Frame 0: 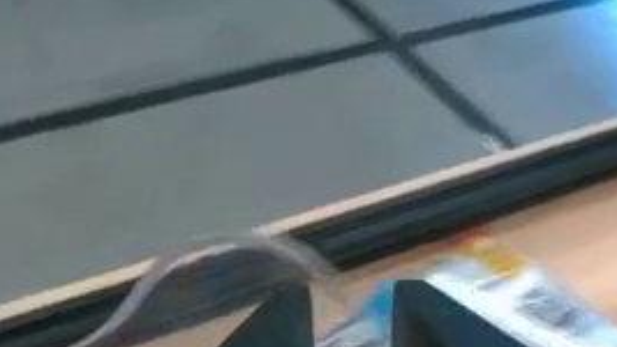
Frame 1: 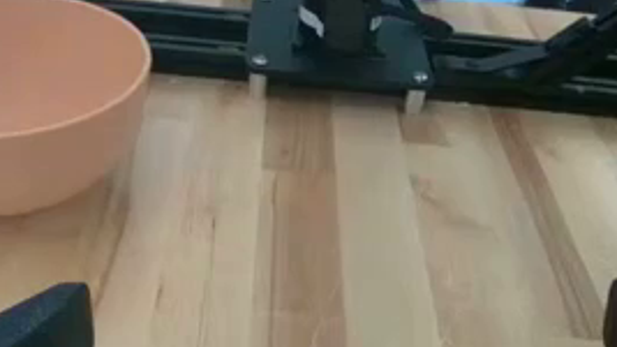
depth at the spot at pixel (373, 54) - 51.3 centimeters.
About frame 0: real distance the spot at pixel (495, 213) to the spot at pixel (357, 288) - 9.4 centimeters.
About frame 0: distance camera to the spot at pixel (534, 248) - 38.2 centimeters.
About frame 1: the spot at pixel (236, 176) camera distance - 42.9 centimeters.
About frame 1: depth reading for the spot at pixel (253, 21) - 53.4 centimeters.
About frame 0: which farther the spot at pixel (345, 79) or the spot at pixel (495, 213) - The spot at pixel (345, 79).
